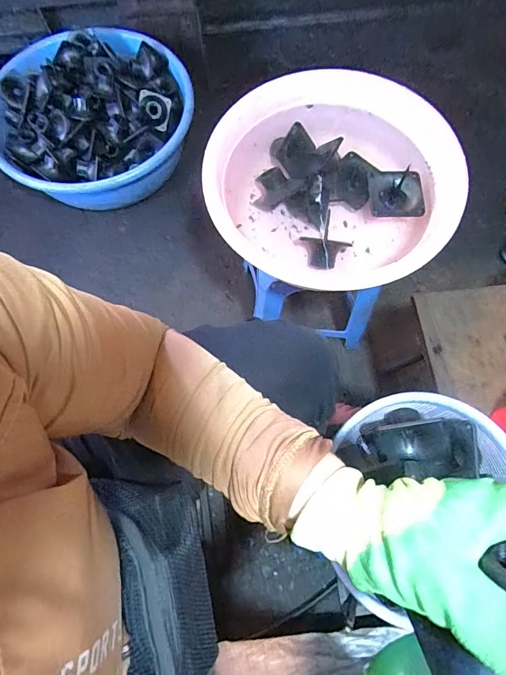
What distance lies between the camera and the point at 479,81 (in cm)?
144.9

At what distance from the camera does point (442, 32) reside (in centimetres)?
149.6

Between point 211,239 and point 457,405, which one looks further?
point 211,239

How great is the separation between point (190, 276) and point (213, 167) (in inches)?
24.68

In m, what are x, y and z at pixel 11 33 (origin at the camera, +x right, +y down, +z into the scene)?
(-0.908, -1.144, 1.460)

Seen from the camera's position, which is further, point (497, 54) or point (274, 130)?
point (497, 54)

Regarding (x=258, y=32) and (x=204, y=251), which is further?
(x=258, y=32)

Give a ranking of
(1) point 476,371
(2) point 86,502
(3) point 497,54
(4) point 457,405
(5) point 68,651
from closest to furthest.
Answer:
(5) point 68,651
(2) point 86,502
(4) point 457,405
(1) point 476,371
(3) point 497,54

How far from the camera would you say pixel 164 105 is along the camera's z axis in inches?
48.23

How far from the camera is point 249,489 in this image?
0.244m

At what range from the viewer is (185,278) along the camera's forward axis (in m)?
1.273

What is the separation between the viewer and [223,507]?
1039mm

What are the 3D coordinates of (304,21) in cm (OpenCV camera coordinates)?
(20.4, -125.2, 153.5)

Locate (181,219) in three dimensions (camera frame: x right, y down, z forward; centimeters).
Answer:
(-23.3, -38.6, 126.5)

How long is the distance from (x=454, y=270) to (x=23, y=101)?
153.2 cm

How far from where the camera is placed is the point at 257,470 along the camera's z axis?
0.794ft

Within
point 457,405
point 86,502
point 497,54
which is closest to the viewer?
point 86,502

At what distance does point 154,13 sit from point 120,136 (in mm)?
703

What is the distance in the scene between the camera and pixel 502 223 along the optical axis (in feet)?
4.344

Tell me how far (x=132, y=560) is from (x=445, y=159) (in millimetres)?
763

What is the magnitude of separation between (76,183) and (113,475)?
0.996m

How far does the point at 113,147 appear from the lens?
3.760 feet

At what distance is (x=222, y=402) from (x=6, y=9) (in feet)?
6.371
